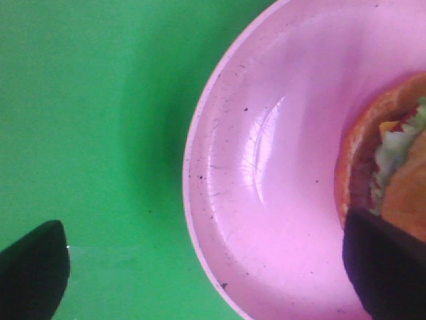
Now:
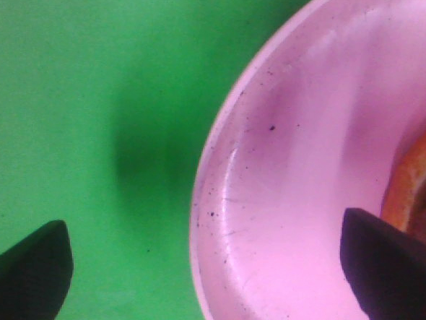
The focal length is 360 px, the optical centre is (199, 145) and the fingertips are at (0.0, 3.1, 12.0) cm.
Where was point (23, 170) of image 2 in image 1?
[51, 144]
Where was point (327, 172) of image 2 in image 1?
[290, 143]
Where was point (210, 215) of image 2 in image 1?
[199, 178]
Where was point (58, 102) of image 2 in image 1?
[80, 90]
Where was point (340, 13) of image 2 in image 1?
[292, 21]
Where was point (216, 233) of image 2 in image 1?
[205, 193]
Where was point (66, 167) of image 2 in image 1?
[84, 142]
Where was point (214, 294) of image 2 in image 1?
[203, 243]
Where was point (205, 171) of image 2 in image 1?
[193, 141]
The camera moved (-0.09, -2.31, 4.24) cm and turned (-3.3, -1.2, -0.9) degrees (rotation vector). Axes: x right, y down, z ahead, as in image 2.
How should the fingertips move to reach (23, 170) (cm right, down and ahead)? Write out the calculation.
Same point in image 1: (51, 144)
Lens distortion: small
Corrected for the turn = (51, 144) rotated by (3.3, 1.2, 0.9) degrees = (60, 121)
Shift in y = 121 − 170 = -49 px
Pixels from centre = 121 − 145 = -24 px
Depth = (focal length × move down − pixels from centre × move ahead) / shift = (360 × (-2.31) − (-24) × 4.24) / (-49) = (-831.6 − (-101.76)) / (-49) = -729.84 / (-49) = 14.9 cm
Right of the camera = (x − centre x) × depth / focal length = (23 − 199) × 14.9 / 360 = -7.3 cm
Down from the camera = (y − centre y) × depth / focal length = (170 − 145) × 14.9 / 360 = 1.0 cm
From the fingertips = (right, down, depth) − fingertips = (-7.3, 1.0, 14.9) − (0.0, 3.1, 12.0) = (-7.3, -2.1, 2.9) cm
Between the fingers? no
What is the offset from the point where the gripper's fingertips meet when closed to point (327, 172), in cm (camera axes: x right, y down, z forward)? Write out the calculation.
Same point in image 1: (290, 143)
Lens distortion: small
Corrected for the turn = (290, 143) rotated by (3.3, 1.2, 0.9) degrees = (298, 124)
Shift in y = 124 − 172 = -48 px
Pixels from centre = 124 − 145 = -21 px
Depth = (focal length × move down − pixels from centre × move ahead) / shift = (360 × (-2.31) − (-21) × 4.24) / (-48) = (-831.6 − (-89.04)) / (-48) = -742.56 / (-48) = 15.5 cm
Right of the camera = (x − centre x) × depth / focal length = (327 − 199) × 15.5 / 360 = 5.5 cm
Down from the camera = (y − centre y) × depth / focal length = (172 − 145) × 15.5 / 360 = 1.2 cm
From the fingertips = (right, down, depth) − fingertips = (5.5, 1.2, 15.5) − (0.0, 3.1, 12.0) = (5.5, -1.9, 3.5) cm
Between the fingers? no
